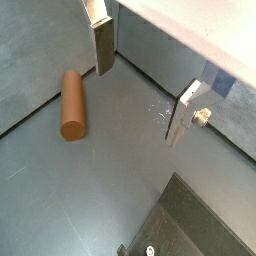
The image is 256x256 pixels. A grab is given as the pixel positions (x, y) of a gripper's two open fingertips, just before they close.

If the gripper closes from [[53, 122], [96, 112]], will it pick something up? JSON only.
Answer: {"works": true}

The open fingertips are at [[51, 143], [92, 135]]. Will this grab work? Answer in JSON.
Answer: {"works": false, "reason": "off_balance"}

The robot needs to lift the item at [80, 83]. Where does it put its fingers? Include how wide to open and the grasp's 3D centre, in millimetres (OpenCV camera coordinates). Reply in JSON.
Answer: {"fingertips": [[58, 110], [90, 103]], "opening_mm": 60, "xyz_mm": [-97, -32, 301]}

